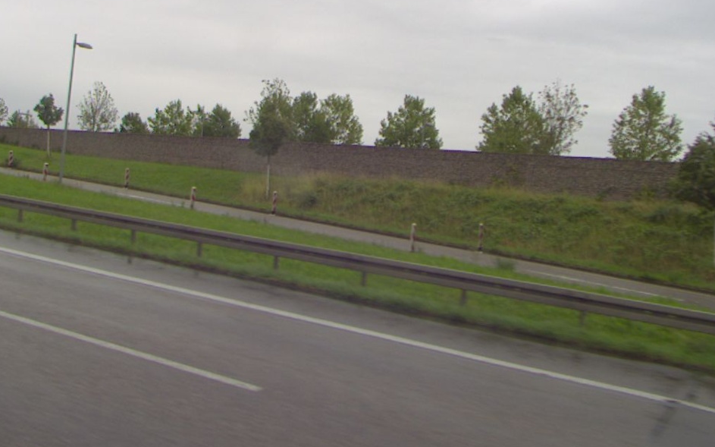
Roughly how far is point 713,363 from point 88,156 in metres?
58.3

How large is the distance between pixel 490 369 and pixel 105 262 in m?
8.14

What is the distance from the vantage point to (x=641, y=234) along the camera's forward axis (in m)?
31.1

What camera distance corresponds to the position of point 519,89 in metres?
64.6

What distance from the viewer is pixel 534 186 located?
1489 inches

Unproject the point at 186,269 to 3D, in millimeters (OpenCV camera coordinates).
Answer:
(-3547, 904, 15205)

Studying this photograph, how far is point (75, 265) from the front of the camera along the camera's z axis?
12.5 metres

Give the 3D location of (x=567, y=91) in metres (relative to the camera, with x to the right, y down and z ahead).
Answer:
(10.72, -6.55, 39.39)

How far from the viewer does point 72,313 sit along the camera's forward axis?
794 cm

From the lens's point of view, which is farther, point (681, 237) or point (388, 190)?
point (388, 190)

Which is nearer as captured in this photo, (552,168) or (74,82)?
(74,82)

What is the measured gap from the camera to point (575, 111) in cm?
3935

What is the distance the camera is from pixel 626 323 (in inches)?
573

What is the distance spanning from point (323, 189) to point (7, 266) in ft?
98.3

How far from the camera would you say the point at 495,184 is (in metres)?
38.4

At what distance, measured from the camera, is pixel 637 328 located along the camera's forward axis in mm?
14334

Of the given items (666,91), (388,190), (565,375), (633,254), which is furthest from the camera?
(666,91)

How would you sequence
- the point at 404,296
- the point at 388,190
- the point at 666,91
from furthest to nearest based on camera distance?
1. the point at 666,91
2. the point at 388,190
3. the point at 404,296

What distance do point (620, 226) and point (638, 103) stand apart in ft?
102

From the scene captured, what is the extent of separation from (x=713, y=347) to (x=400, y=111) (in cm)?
6189

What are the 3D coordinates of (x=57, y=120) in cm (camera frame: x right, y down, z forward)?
(-2210, -727, 5327)

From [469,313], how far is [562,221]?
70.0 feet
